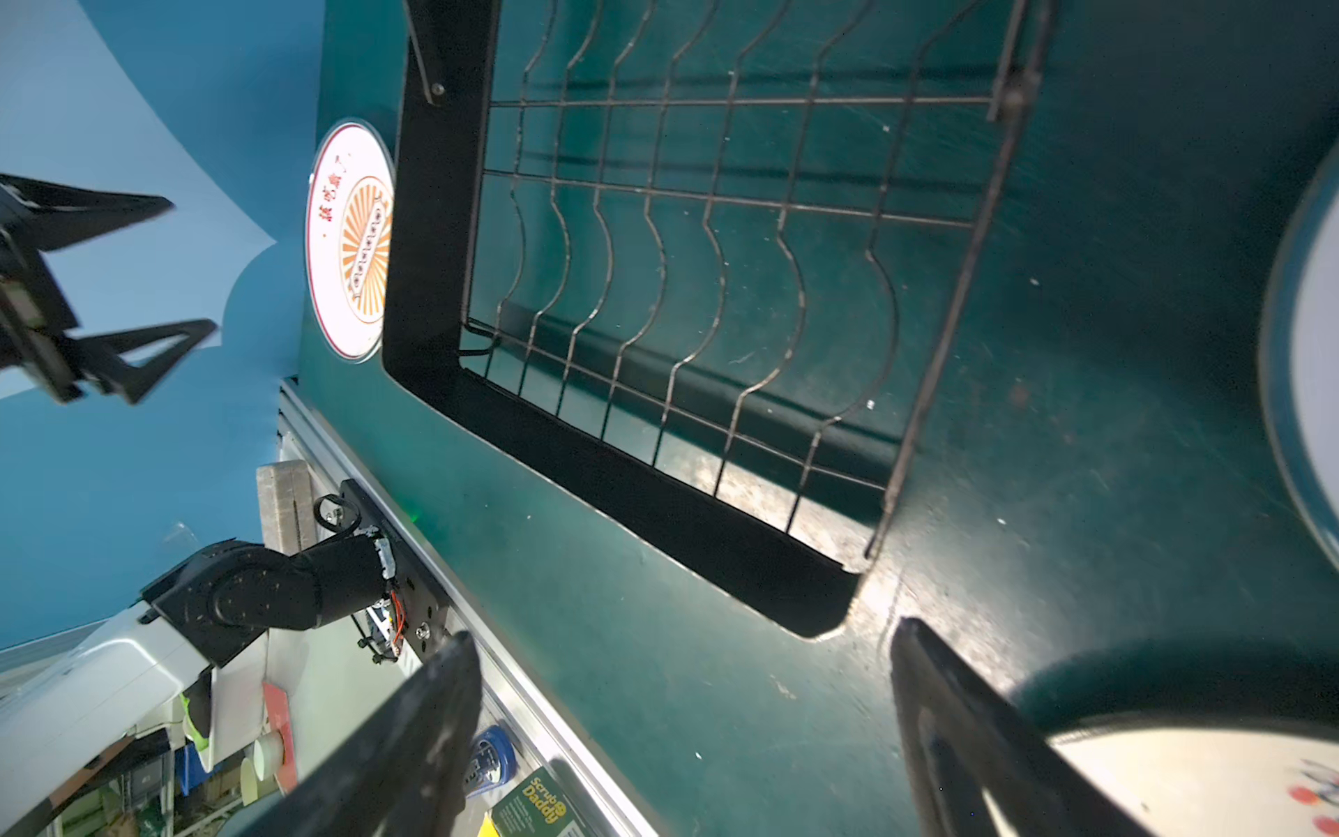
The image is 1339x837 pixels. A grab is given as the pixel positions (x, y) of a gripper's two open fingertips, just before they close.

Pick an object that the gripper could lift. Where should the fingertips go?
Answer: [[941, 202], [1037, 213]]

